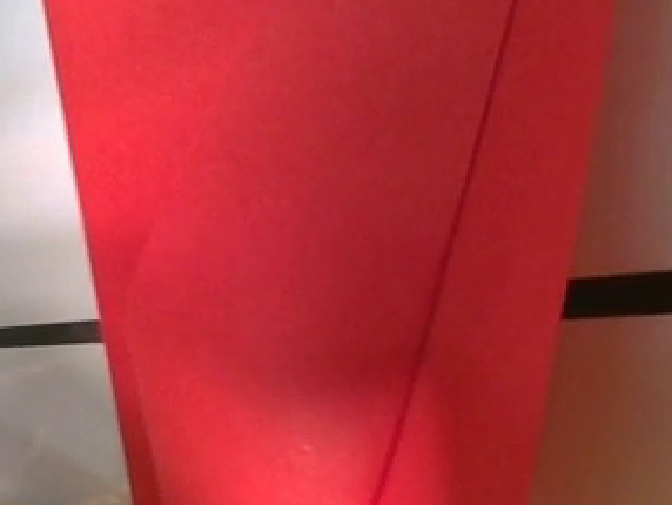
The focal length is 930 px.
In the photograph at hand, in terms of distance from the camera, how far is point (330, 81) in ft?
0.310

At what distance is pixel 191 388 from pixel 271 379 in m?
0.016

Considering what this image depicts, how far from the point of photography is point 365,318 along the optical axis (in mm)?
98

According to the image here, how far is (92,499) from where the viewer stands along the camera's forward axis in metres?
0.163

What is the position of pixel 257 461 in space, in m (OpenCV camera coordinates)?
(-0.010, 0.025, 0.112)

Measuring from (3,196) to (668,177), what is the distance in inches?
4.59

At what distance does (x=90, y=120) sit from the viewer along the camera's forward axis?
137 mm

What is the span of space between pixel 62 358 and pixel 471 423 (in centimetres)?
9.2

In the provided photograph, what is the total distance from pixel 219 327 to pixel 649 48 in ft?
0.186

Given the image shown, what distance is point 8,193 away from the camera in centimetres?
15.9

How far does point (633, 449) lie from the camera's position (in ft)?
0.303

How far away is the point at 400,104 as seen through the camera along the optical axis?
3.57 inches

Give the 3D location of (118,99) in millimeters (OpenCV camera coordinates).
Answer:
(-31, -22, 131)

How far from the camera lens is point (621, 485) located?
9.4 cm

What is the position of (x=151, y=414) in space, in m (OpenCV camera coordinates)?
(-0.026, 0.023, 0.128)

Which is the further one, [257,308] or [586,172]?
[257,308]

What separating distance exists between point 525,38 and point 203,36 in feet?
0.159

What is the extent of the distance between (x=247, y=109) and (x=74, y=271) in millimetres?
62

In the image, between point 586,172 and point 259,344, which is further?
point 259,344

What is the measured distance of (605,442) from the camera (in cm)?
9.4
